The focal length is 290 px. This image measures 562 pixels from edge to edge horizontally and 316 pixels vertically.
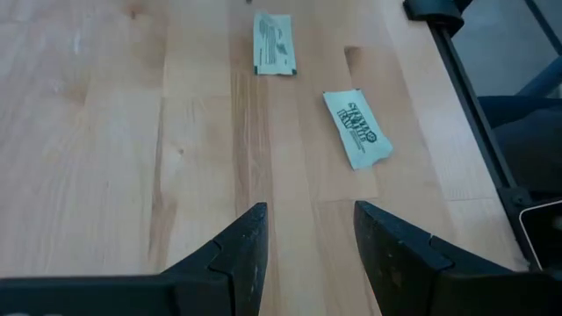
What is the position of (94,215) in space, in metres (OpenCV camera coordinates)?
(-0.104, 0.030, 0.155)

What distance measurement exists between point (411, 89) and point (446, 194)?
9.0 cm

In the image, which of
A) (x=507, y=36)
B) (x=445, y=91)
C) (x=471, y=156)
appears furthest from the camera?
(x=507, y=36)

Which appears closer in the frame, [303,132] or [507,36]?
[303,132]

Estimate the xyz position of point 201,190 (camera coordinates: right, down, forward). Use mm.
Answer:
(-49, 18, 169)

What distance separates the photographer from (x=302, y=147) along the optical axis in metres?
0.192

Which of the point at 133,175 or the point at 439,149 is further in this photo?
the point at 439,149

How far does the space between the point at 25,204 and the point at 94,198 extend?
34 mm

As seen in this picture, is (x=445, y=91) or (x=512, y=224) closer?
(x=512, y=224)

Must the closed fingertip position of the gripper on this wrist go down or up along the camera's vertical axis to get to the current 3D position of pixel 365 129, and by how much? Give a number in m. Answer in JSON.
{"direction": "up", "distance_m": 0.042}

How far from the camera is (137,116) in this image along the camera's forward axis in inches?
7.29

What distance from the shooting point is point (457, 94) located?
0.768 feet

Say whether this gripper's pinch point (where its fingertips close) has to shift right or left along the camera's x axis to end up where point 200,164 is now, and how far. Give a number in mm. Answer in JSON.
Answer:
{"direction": "left", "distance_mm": 62}

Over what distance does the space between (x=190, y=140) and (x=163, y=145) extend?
0.055 feet

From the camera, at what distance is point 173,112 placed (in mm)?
190

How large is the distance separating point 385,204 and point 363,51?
0.443ft

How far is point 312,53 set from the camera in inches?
9.09

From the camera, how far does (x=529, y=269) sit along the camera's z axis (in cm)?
17.5

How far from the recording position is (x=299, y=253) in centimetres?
16.2

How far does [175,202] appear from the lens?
0.164 m

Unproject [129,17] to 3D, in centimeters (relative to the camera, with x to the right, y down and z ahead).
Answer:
(-12.1, -11.3, 22.1)

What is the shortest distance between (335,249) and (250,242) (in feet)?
0.344

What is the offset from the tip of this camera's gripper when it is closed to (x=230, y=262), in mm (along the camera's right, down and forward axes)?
(-22, 3, -47)

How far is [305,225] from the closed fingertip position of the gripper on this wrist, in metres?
0.063

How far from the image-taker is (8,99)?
0.177 meters

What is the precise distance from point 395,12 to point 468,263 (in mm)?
274

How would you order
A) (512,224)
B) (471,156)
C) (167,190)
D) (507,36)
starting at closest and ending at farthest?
(167,190) < (512,224) < (471,156) < (507,36)
